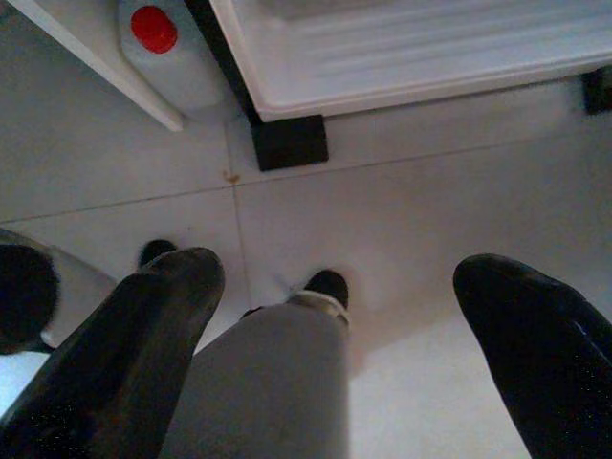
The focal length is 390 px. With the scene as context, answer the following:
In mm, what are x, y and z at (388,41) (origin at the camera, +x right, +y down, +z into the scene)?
(109, -239, 501)

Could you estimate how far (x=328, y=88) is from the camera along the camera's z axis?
554mm

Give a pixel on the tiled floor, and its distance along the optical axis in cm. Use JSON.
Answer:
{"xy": [402, 202], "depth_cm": 59.0}

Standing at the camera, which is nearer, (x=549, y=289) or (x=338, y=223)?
(x=549, y=289)

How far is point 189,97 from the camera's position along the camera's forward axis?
57.5 centimetres

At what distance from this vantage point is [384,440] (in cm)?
58.8

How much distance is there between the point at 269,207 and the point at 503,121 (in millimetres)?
375

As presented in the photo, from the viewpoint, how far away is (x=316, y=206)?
59.1cm

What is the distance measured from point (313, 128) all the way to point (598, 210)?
17.87 inches

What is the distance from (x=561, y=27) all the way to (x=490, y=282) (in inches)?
24.28

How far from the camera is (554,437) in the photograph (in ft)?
0.219

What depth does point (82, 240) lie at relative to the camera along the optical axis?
23.95 inches

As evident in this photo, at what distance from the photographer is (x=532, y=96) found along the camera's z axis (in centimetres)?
57.1

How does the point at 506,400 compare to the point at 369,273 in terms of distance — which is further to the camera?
the point at 369,273

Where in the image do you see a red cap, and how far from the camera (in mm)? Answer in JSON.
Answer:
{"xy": [157, 43], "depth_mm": 424}

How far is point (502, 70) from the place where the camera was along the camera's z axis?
55.8cm

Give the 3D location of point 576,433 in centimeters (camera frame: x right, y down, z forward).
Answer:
(4.4, 3.3, 6.2)

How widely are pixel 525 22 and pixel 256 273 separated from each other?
514 mm
